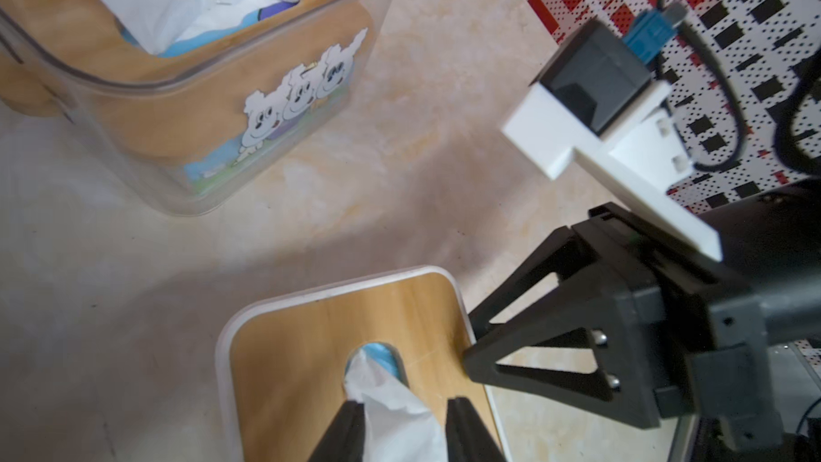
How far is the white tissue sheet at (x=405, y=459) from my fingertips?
4.4cm from the fingertips.
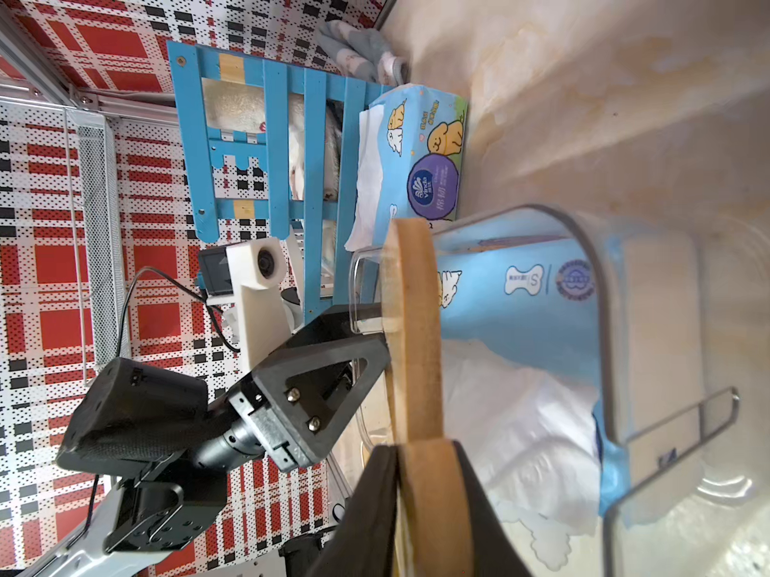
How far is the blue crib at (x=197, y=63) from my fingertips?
34.4cm from the fingertips.
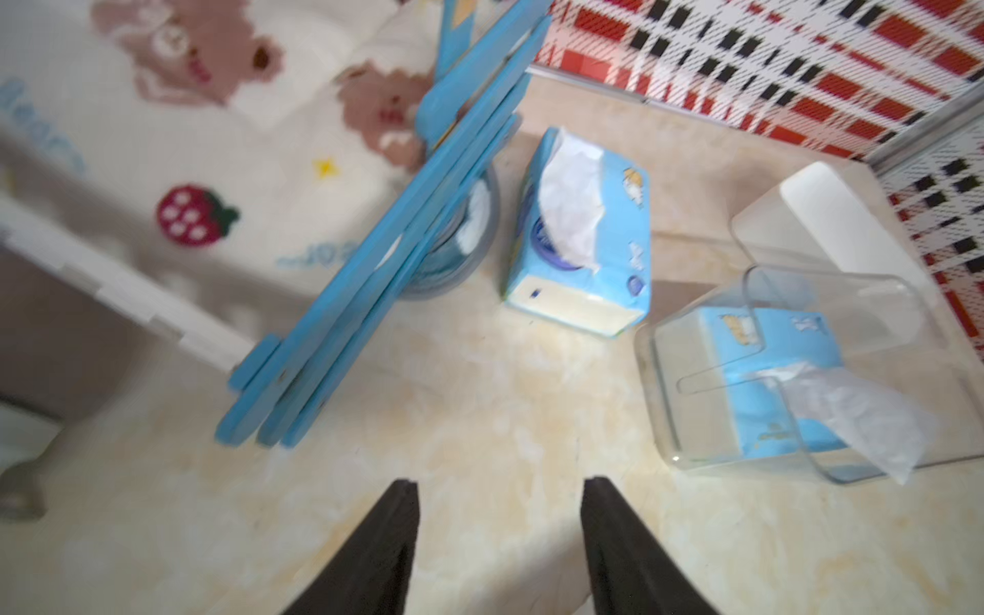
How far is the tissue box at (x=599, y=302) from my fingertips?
16.6cm from the fingertips.
